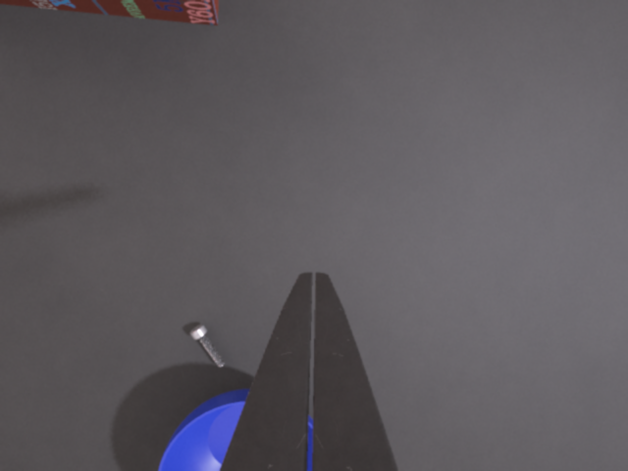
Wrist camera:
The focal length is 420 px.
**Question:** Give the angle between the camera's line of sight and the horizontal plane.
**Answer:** Roughly 77 degrees.

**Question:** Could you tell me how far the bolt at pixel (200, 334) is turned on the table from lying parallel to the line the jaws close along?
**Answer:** Roughly 58 degrees.

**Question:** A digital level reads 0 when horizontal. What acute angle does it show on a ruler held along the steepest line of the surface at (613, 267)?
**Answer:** Roughly 0 degrees.

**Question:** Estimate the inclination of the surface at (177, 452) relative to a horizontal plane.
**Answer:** Roughly 58 degrees.

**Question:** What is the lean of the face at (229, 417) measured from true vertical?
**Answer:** Roughly 90 degrees.

